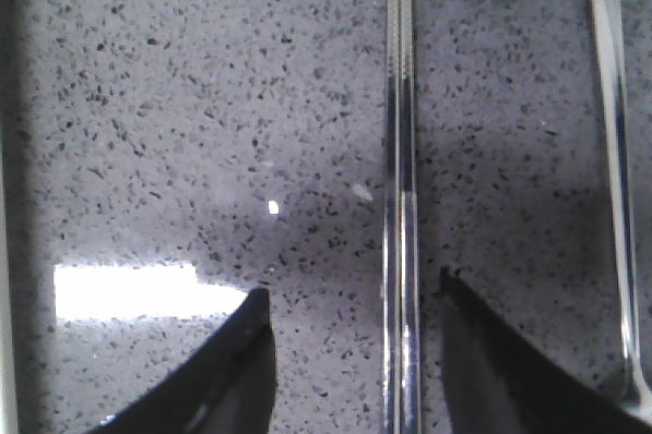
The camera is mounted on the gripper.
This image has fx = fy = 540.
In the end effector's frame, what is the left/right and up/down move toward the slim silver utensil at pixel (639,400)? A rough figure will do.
Move 0.09 meters right and 0.05 meters down.
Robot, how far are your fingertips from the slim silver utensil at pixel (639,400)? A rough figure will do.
It measures 0.11 meters.
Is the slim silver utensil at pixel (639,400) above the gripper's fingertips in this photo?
No.
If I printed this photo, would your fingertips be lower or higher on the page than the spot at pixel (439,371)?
The fingertips are higher in the photo.
